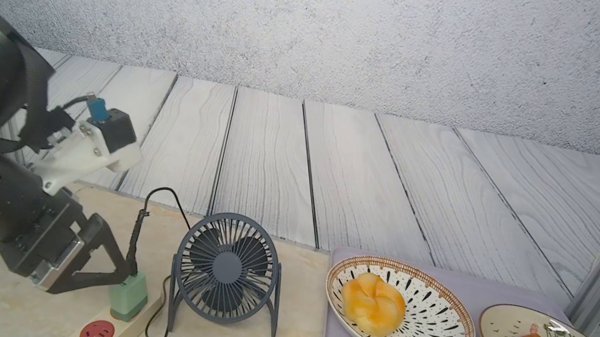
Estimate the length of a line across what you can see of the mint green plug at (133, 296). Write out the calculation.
Physical span: about 4.1 cm
Opposite edges: (110, 298), (147, 295)
Span in the image = sqrt((147 - 110)^2 + (298 - 295)^2) = 37 px
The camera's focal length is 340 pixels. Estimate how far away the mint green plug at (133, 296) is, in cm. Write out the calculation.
Depth = focal length * physical span / span in the image = 340 * 4.1 / 37 = 37.7 cm
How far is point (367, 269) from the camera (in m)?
0.551
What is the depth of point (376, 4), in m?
0.652
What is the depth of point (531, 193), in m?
0.573
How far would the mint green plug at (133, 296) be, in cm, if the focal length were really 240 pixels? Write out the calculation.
Depth = focal length * physical span / span in the image = 240 * 4.1 / 37 = 26.6 cm
